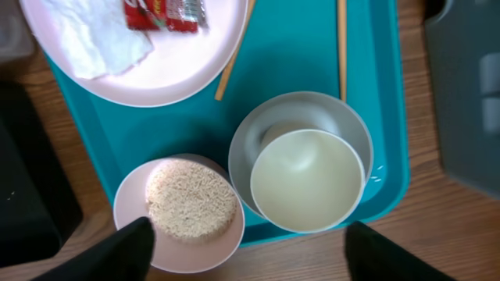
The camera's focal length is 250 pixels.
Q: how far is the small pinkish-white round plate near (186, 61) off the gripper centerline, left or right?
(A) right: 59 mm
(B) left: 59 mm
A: (B)
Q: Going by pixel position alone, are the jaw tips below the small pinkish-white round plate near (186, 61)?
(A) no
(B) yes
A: (B)
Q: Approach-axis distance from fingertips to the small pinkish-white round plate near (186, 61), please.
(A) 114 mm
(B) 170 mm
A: (B)
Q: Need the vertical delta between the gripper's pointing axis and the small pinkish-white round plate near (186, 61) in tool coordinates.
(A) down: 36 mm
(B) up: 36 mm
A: (B)
